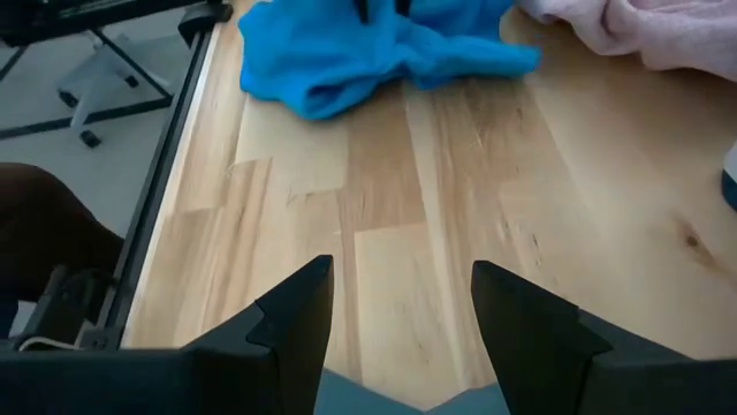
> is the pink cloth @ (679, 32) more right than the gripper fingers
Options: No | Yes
Yes
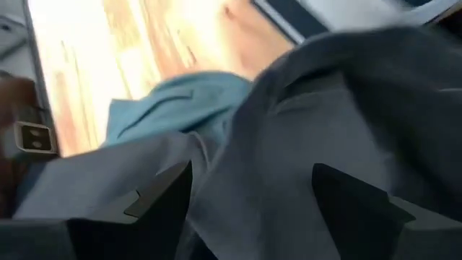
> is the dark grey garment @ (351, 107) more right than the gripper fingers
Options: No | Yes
Yes
